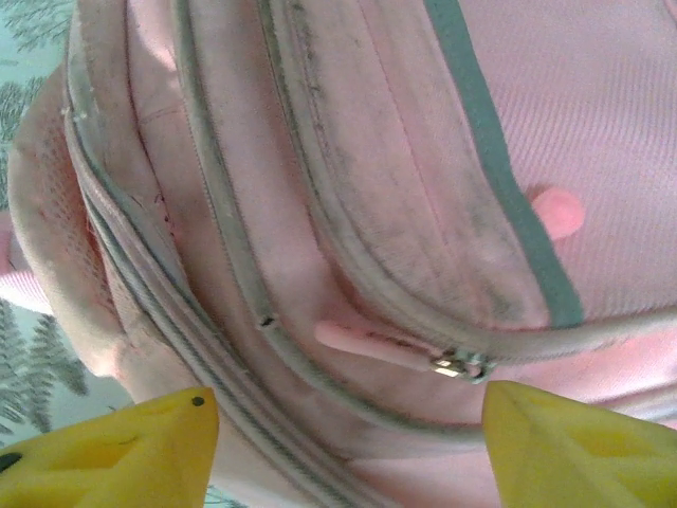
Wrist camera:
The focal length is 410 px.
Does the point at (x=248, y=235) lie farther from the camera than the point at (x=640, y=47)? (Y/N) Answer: N
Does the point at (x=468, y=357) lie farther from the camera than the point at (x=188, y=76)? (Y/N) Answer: N
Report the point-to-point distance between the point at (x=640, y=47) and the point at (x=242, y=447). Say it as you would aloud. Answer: Eighteen centimetres
